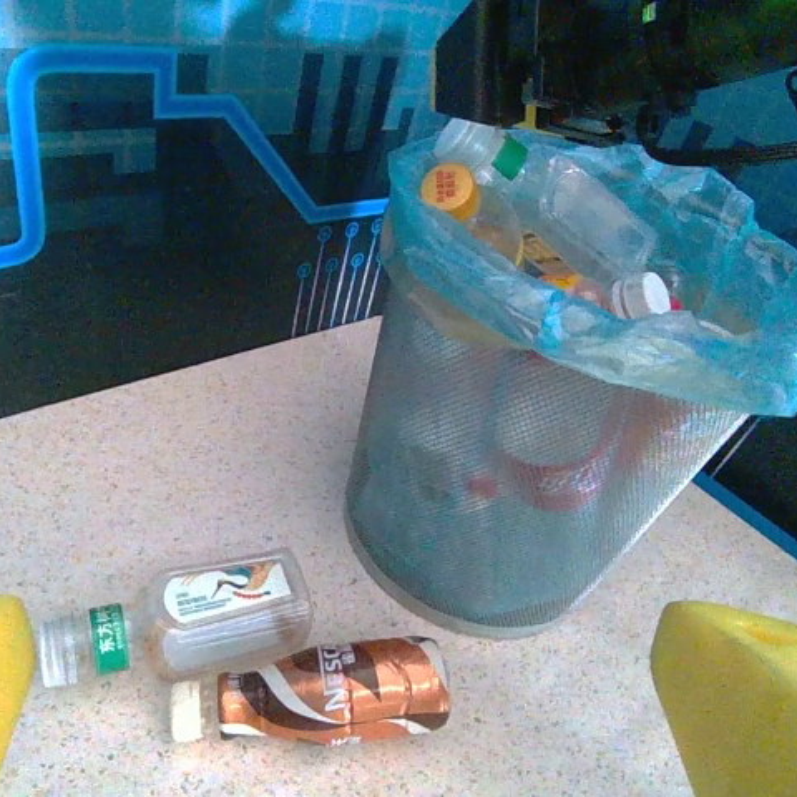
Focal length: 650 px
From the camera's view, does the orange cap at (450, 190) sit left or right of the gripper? Right
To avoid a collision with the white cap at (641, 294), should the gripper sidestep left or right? Left
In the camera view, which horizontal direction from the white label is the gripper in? Right
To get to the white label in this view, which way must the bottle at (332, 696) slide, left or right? Left
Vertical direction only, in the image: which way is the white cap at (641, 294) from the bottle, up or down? Up
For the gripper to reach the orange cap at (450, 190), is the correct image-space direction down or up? Up
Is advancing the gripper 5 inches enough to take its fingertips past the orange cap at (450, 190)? No
